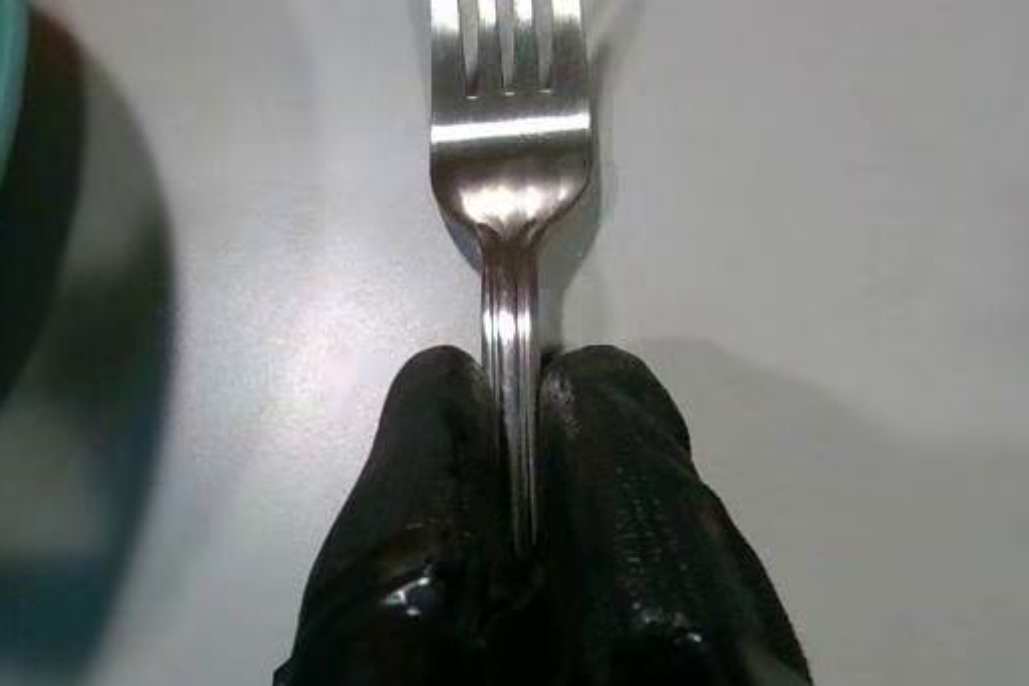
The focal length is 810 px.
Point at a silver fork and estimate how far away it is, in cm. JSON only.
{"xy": [508, 121], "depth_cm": 11.3}
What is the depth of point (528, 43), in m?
0.118
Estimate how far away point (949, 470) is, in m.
0.097
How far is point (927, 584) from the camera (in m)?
0.093
